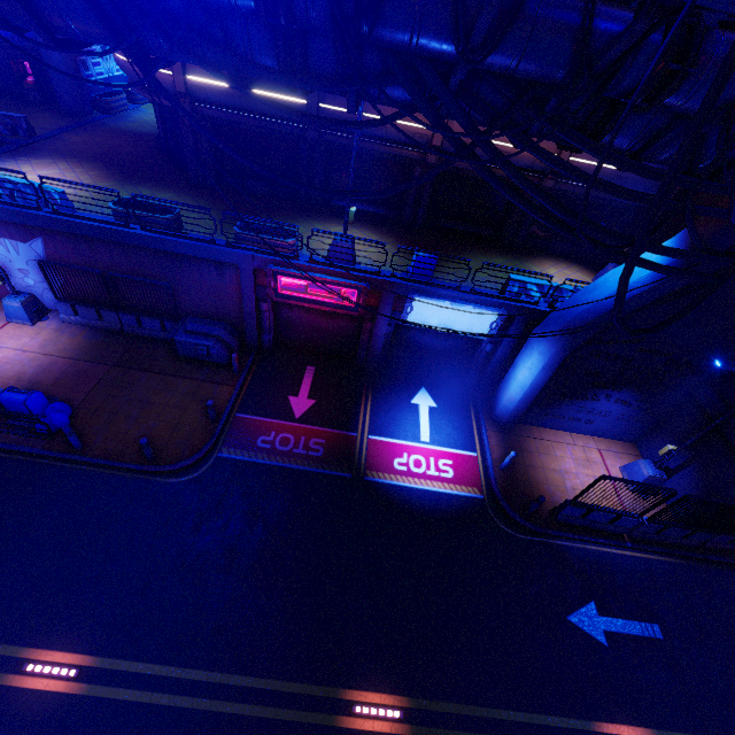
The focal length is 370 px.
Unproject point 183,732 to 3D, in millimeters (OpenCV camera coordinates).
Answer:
(-4012, 7938, 8000)

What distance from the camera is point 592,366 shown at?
13227mm

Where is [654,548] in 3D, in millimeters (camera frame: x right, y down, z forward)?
(9868, 6229, 12656)

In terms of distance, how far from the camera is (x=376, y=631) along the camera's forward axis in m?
9.86

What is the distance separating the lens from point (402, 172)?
16750 millimetres

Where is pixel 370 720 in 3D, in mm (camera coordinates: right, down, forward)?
(67, 8273, 8609)

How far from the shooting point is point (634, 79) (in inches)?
186

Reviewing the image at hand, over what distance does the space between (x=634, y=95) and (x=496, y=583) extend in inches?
489

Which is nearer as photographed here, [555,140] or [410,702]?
[555,140]

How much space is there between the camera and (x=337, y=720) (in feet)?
27.9

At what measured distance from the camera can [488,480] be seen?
45.0ft

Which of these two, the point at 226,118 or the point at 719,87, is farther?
the point at 226,118

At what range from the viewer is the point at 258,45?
18.4 ft

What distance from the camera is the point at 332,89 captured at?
568 centimetres

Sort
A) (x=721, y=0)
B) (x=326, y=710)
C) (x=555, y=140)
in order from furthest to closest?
(x=326, y=710)
(x=555, y=140)
(x=721, y=0)

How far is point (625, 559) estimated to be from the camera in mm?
12398

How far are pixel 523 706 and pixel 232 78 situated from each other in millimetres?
14862

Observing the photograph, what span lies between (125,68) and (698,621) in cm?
2811

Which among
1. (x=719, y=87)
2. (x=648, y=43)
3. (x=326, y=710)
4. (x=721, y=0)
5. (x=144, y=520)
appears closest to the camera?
(x=719, y=87)

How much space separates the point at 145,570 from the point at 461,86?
1308 centimetres

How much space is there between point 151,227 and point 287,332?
6373 millimetres

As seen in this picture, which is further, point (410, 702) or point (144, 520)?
point (144, 520)

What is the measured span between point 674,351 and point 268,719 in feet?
51.9
